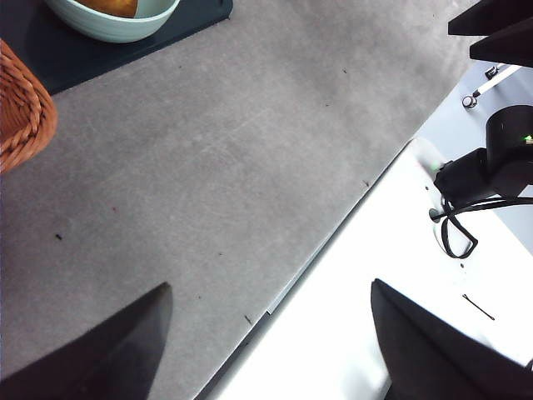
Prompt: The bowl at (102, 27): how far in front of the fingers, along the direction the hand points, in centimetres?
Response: 22.0 cm

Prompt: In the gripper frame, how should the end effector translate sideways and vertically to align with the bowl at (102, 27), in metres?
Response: left 0.134 m, up 0.094 m

